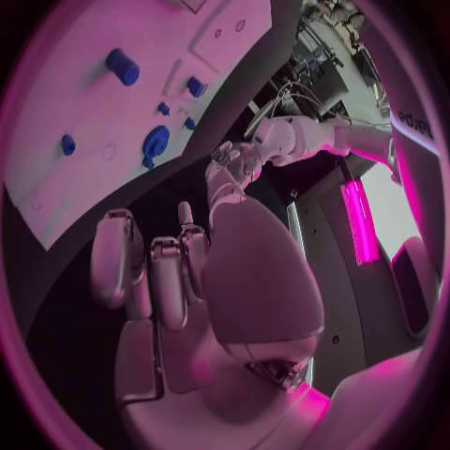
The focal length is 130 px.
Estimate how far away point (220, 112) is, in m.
0.369
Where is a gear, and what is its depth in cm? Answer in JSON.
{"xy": [157, 142], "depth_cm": 20.6}
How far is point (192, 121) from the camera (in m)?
0.259
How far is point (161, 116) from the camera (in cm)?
18.0
